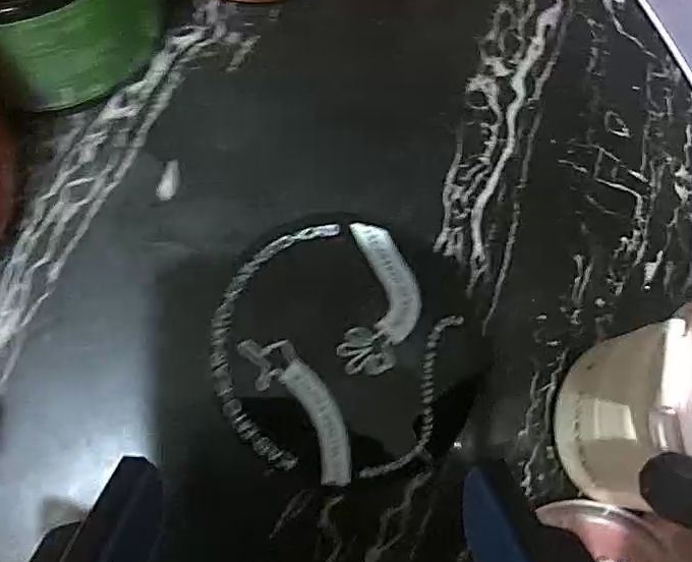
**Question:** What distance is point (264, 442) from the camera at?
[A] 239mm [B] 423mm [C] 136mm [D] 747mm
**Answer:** C

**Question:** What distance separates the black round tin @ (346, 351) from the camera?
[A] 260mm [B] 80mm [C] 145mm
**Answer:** C

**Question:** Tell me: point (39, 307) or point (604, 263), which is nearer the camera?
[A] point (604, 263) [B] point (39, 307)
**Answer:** B

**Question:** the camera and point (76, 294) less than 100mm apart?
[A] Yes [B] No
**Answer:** B

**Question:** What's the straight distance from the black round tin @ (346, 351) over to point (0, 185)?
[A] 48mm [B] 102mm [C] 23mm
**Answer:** B

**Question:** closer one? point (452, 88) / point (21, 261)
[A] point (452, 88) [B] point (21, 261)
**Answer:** B

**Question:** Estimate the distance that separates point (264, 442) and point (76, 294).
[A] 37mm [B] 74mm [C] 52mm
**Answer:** B

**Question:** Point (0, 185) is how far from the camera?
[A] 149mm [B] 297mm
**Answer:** A

